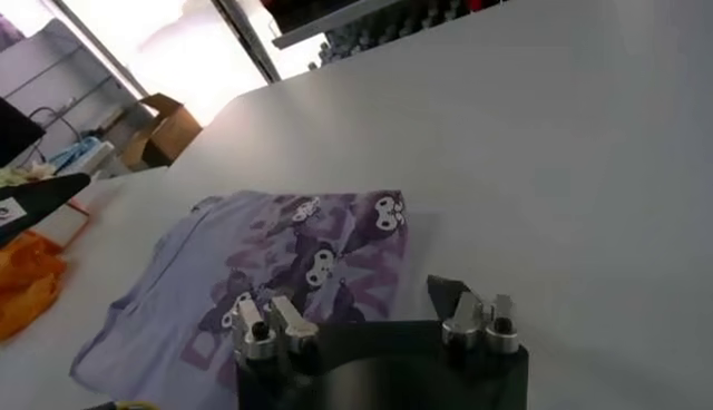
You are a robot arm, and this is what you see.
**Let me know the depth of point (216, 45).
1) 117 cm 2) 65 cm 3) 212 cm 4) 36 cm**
3) 212 cm

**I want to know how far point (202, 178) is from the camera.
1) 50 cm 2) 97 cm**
1) 50 cm

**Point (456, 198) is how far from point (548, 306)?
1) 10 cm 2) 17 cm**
1) 10 cm

